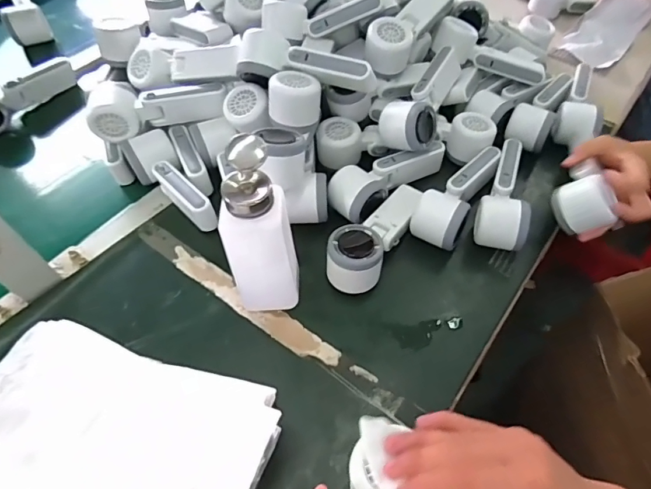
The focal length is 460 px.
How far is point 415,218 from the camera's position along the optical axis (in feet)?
1.662

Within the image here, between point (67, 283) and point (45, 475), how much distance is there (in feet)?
0.679

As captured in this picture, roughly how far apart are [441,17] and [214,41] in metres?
0.315

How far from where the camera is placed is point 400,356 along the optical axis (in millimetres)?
457

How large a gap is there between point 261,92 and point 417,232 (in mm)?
251

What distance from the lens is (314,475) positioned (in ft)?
1.315

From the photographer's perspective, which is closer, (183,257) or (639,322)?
(183,257)

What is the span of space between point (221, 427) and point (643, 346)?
3.600 ft

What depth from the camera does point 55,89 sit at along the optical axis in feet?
2.423

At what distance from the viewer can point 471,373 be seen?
0.439 m

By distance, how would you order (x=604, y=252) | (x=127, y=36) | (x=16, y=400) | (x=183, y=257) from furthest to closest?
(x=604, y=252), (x=127, y=36), (x=183, y=257), (x=16, y=400)

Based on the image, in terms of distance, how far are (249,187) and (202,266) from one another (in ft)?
0.607

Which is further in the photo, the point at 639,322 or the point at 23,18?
the point at 639,322

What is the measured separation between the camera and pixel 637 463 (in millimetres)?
549

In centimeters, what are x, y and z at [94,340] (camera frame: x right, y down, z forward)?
(-20.5, 8.6, 43.6)

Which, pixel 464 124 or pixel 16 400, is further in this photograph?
pixel 464 124

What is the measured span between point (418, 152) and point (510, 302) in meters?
0.207

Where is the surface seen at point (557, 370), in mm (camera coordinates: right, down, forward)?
(615, 333, 1148)

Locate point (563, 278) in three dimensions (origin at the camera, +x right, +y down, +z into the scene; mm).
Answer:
(670, 97, 1218)

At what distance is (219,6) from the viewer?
66.1cm

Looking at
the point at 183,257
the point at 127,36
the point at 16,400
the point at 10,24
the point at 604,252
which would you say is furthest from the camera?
the point at 604,252

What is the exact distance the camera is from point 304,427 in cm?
42.5

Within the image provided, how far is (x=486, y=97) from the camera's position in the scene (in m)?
0.609
